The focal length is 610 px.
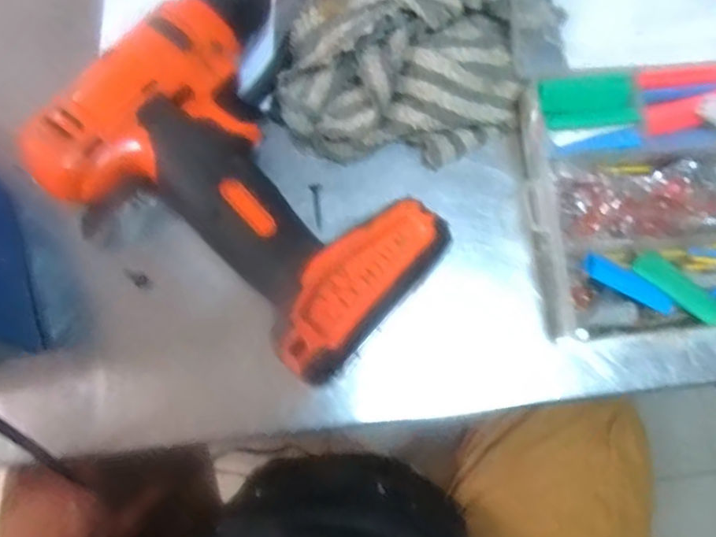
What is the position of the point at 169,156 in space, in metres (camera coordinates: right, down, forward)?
(-0.085, -0.051, 0.270)

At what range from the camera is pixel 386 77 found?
0.976 ft

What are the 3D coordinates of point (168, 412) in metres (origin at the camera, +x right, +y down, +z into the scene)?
(-0.092, 0.070, 0.301)

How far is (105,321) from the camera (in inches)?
12.11

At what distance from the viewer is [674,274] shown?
30.2 cm

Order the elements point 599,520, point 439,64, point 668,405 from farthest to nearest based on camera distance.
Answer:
point 668,405
point 599,520
point 439,64

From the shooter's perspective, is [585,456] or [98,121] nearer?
[98,121]

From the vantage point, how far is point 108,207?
309 millimetres

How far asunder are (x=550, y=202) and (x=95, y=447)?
244mm

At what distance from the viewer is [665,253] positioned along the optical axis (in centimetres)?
30.1

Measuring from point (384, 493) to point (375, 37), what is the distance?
35.9 cm

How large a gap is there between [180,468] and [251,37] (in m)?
0.34

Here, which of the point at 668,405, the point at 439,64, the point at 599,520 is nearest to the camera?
the point at 439,64

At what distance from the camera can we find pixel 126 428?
0.978 ft

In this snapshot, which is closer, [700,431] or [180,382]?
[180,382]

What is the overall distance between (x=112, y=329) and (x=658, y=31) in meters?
0.33

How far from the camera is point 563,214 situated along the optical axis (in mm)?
288

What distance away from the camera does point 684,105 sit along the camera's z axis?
0.936 ft

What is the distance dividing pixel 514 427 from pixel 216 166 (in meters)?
0.38

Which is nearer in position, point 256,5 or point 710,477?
point 256,5

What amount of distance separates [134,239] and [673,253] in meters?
0.27

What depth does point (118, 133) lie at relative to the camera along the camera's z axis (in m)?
0.27

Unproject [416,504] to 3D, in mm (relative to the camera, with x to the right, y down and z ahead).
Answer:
(46, 187, 507)
